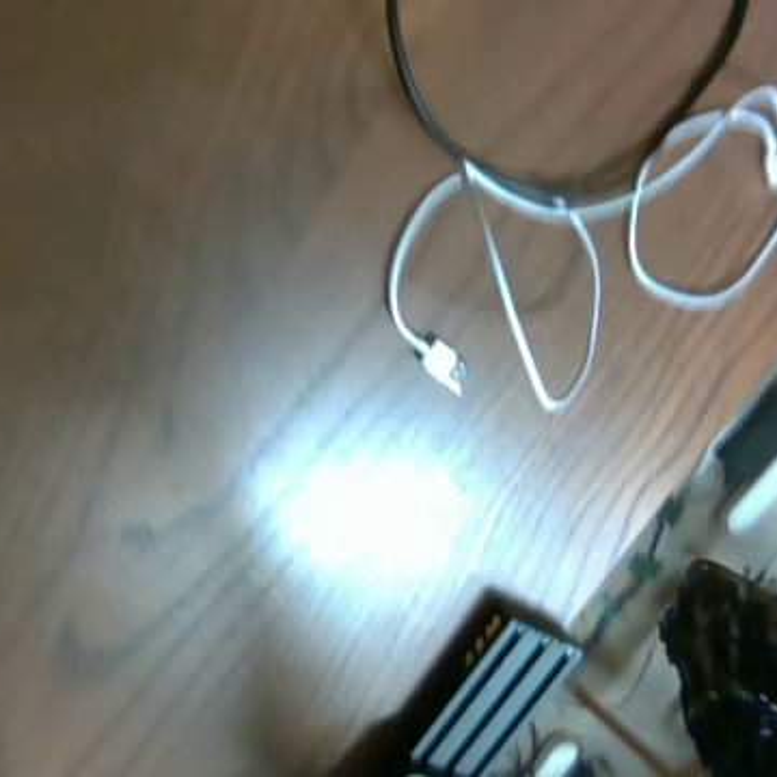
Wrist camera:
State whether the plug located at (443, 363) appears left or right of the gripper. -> right
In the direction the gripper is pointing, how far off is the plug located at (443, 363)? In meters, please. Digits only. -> 0.245
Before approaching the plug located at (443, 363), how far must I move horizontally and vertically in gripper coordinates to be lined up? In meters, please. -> right by 0.066 / down by 0.061
